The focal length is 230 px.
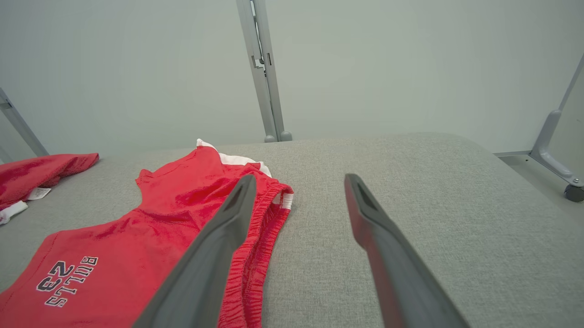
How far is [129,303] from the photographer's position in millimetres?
201

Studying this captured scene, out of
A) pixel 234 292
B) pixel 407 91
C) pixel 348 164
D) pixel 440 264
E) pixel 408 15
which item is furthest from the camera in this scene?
pixel 407 91

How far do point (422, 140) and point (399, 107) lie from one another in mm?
360

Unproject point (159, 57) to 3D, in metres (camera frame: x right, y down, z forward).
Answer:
(-0.398, -0.314, 0.656)

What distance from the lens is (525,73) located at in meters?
0.643

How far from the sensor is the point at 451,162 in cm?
33.8

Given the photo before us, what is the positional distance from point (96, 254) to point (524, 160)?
125.4cm

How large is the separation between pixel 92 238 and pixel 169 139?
602 mm

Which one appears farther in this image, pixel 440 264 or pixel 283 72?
pixel 283 72

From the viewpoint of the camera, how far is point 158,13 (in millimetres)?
594

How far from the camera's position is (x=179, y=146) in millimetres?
817

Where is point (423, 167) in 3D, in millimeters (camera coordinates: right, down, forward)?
(194, 8, 330)

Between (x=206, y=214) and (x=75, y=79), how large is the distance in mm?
814

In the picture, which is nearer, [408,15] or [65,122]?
[408,15]

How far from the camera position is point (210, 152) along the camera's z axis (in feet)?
1.276

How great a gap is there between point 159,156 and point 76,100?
57.9 centimetres

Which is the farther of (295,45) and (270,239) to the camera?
(295,45)

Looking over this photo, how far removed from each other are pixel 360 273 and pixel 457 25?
0.724m

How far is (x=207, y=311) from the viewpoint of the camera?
5.7cm

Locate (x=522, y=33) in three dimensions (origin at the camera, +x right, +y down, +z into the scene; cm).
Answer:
(64.1, -36.1, 58.8)

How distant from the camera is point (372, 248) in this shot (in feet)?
0.241

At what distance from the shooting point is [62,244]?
257mm

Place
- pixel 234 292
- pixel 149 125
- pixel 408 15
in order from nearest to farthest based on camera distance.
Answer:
pixel 234 292, pixel 408 15, pixel 149 125
